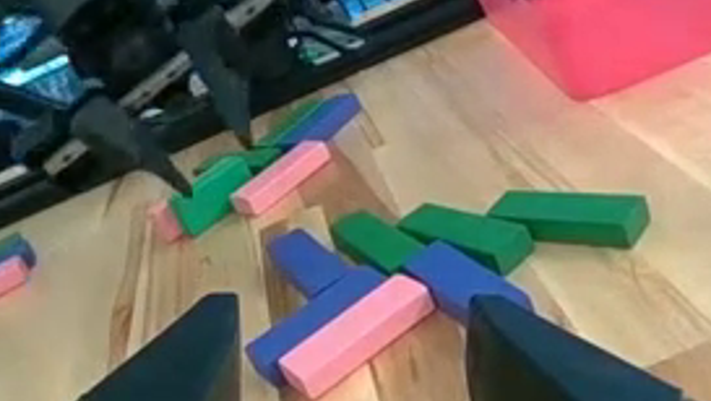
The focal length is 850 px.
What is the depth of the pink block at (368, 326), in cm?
38.6
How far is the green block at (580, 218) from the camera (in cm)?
41.4
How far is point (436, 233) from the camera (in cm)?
43.5
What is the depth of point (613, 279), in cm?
36.8
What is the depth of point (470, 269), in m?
0.393
